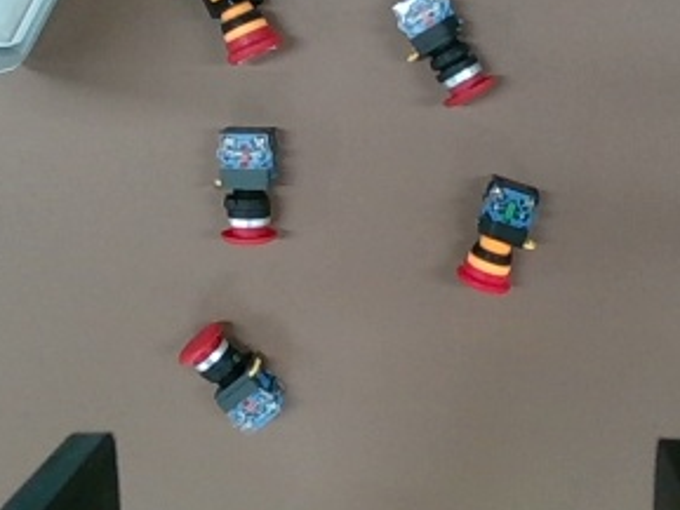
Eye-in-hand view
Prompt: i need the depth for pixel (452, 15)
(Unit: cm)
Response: 57.4 cm

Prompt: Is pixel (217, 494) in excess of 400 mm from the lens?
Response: Yep

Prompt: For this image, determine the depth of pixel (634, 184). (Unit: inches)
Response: 24.3 in

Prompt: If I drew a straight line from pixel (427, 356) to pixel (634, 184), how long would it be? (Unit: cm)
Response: 19.5 cm

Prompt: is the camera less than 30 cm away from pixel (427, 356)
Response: Nope

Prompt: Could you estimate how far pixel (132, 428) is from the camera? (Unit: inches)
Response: 28.6 in

